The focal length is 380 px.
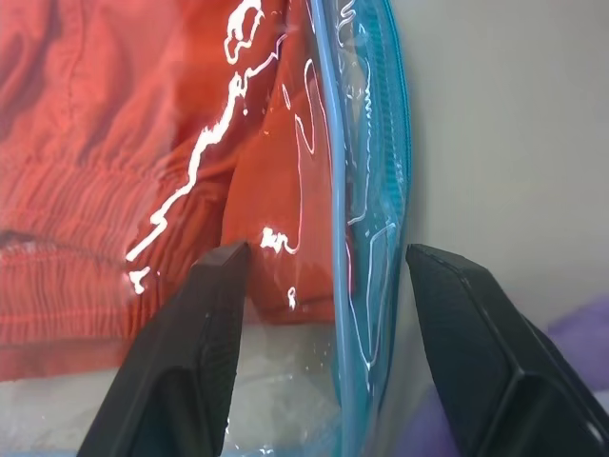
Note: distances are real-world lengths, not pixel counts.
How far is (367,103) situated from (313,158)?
24 mm

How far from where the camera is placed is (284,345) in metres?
0.113

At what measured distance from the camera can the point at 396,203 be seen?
0.371 feet

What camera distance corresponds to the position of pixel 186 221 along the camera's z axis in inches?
4.46

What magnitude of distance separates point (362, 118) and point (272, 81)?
0.110 feet

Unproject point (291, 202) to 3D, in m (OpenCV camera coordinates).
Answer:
(-0.004, -0.008, 0.107)

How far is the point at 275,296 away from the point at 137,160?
68 mm

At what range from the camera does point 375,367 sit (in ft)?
0.312

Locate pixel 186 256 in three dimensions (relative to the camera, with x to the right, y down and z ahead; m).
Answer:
(-0.034, 0.008, 0.109)

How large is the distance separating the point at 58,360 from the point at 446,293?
0.116 m

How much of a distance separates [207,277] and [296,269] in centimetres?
3.1

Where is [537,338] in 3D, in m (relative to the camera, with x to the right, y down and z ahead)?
(0.040, 0.019, 0.063)

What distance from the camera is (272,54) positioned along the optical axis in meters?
0.122

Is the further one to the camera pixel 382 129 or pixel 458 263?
pixel 382 129

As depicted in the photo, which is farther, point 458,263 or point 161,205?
point 161,205

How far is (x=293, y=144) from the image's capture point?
111mm

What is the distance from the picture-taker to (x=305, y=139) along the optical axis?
0.110 metres

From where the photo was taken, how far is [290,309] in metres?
0.102

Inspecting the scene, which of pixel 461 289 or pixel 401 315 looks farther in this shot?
pixel 401 315

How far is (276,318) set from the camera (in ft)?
0.341

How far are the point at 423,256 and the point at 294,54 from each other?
0.075 m
